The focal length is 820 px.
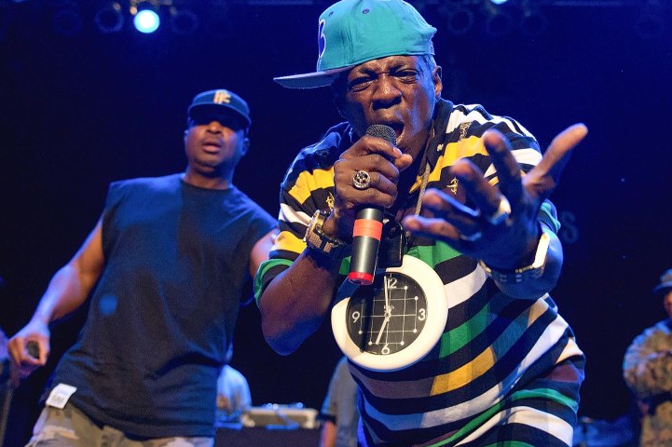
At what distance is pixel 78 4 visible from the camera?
7.49 meters

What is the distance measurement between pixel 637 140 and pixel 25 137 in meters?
6.35

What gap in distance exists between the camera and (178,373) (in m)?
3.29

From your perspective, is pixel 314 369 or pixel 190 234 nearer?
pixel 190 234

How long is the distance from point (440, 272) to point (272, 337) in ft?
1.58

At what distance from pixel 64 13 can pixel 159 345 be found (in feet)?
16.8

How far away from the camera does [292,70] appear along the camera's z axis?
26.5ft

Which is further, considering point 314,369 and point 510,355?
point 314,369

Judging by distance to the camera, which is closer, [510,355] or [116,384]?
[510,355]

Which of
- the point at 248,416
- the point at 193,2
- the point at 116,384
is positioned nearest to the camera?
the point at 116,384

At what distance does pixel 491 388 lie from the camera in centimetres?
202

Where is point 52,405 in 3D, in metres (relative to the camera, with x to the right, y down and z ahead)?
(-1.11, 0.72, 3.20)

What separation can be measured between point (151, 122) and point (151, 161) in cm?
42

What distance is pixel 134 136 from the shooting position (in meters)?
8.68

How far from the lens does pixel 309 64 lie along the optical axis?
7993 mm

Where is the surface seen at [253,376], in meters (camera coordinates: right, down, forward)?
(-0.92, 1.70, 9.01)

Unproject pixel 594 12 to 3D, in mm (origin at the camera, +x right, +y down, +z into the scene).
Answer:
(2341, -1912, 7441)

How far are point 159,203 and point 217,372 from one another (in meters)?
0.83

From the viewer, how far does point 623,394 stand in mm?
8537

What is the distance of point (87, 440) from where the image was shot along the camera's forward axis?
3.17 m

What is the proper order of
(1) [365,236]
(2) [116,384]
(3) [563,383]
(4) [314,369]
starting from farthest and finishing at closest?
(4) [314,369]
(2) [116,384]
(3) [563,383]
(1) [365,236]

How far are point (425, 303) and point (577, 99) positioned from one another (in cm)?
646

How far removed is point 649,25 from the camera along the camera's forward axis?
708cm
